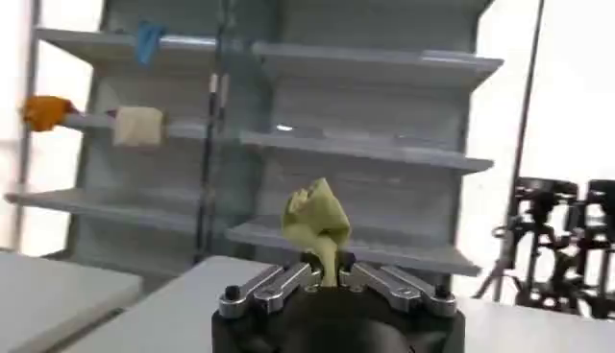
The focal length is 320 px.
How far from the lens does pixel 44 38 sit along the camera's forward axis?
135.0cm

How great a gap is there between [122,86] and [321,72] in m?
1.05

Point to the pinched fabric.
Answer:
[317,223]

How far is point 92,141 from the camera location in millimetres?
1617

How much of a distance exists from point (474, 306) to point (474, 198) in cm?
98.6

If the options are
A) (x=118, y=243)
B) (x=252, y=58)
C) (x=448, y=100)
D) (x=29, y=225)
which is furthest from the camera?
(x=29, y=225)

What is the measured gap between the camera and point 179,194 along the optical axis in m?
1.57

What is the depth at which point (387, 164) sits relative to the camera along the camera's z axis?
1442 mm

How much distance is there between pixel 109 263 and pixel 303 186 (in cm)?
105.9

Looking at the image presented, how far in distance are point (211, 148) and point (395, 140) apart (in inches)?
32.53

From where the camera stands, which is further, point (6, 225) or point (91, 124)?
point (6, 225)

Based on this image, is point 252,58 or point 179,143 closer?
point 252,58

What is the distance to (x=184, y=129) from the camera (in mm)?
1193

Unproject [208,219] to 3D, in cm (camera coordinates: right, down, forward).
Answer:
(-34.1, 13.2, 107.5)

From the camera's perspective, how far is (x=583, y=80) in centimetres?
151.2

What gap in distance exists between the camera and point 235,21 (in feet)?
3.45

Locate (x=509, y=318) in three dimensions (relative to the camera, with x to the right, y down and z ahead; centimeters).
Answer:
(34.6, 23.9, 54.1)

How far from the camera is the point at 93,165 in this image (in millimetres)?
1619
